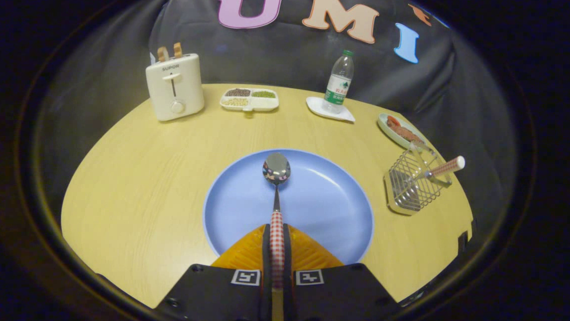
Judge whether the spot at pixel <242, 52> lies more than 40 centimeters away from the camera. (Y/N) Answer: Y
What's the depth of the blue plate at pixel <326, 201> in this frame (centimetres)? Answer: Around 21.6 centimeters
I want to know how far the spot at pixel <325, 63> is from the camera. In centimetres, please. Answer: Around 56.1 centimeters
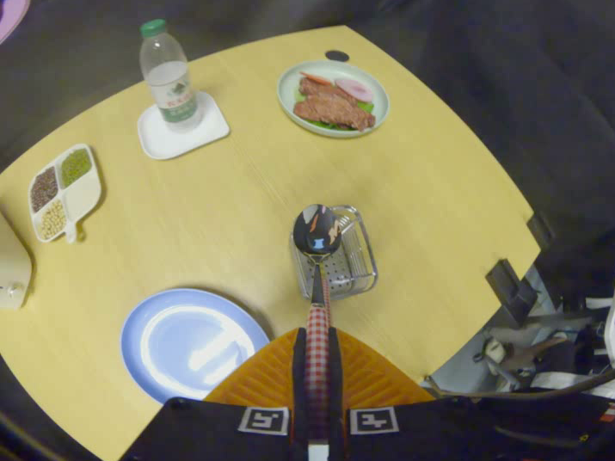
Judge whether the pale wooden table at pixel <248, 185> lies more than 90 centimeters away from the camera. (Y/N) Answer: N
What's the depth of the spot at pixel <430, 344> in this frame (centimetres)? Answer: Around 35.7 centimeters
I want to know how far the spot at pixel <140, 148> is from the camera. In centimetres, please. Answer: Around 38.5 centimeters
